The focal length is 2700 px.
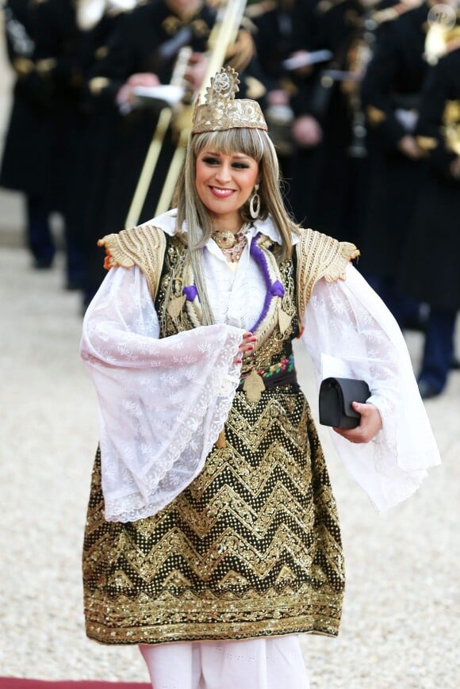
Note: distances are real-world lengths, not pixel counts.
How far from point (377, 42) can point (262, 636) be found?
29.2 ft

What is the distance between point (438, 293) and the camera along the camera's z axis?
43.2ft

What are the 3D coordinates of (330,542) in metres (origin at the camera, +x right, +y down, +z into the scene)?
(0.22, 0.44, 6.01)

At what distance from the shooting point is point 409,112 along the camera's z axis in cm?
1406

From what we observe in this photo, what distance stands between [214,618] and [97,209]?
9856 millimetres

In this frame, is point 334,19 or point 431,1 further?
point 334,19

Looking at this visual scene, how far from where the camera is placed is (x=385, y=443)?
5889mm

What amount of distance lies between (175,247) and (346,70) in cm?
1101

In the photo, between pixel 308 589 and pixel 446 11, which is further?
pixel 446 11

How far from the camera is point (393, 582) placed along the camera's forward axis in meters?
8.60

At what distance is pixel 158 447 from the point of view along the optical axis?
18.3 feet

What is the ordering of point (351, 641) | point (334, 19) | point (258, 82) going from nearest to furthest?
point (351, 641)
point (258, 82)
point (334, 19)

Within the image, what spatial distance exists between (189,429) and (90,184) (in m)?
12.3

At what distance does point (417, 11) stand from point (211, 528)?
8.82 m

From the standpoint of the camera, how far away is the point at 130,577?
5670mm

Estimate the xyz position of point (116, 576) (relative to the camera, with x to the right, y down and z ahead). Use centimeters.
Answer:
(-24, 49, 569)

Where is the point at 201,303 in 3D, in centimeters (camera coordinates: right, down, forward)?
(-6, -9, 565)

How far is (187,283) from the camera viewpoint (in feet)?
18.7

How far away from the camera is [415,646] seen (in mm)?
7608

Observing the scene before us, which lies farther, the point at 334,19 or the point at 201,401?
the point at 334,19

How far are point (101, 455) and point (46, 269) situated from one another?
49.4 feet

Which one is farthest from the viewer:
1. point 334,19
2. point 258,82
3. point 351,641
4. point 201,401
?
point 334,19

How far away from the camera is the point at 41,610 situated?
7.91 meters
